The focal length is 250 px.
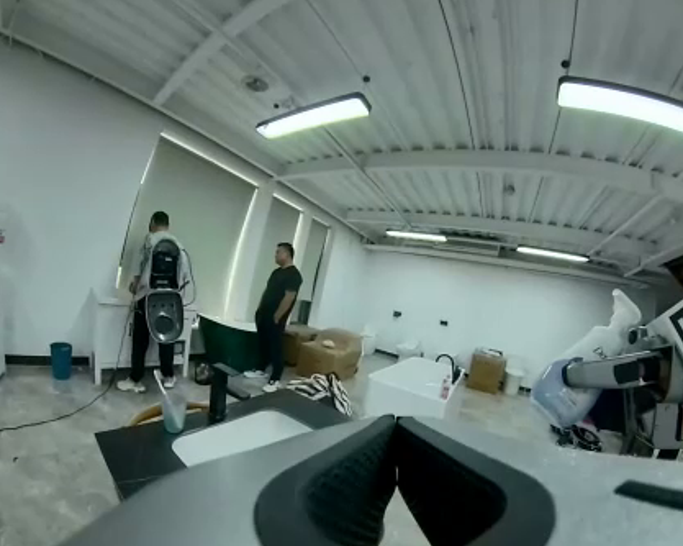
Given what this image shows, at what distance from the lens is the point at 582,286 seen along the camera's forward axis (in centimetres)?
326.5

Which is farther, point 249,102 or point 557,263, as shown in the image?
point 557,263

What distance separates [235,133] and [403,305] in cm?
407.9

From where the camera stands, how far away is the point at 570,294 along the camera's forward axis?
335.7 cm

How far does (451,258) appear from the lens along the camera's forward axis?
179.75 inches

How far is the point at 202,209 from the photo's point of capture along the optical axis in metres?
3.012

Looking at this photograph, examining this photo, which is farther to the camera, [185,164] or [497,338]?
[497,338]

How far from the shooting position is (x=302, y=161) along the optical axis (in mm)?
3299

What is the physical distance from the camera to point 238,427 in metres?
0.724

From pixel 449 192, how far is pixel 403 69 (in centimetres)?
190.3

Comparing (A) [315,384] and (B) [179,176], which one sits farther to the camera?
(B) [179,176]

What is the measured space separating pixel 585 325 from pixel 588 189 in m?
2.977

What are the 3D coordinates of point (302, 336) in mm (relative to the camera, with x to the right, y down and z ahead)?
(-579, 906, 3507)

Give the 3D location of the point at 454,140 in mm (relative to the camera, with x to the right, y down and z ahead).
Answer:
(1003, -1275, 2039)

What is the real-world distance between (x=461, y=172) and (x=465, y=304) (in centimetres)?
272.0

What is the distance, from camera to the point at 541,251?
303.7 cm

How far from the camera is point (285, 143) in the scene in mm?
2911

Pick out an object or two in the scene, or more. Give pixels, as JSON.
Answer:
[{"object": "counter", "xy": [133, 448]}]
